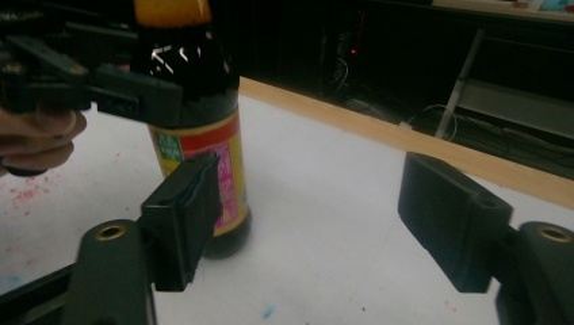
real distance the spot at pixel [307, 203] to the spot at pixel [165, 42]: 20.8 centimetres
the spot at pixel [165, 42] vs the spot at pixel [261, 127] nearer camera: the spot at pixel [165, 42]
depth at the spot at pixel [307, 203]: 31.0 centimetres
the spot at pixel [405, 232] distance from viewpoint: 28.2 centimetres
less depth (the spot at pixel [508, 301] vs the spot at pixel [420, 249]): the spot at pixel [508, 301]
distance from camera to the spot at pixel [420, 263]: 25.5 centimetres
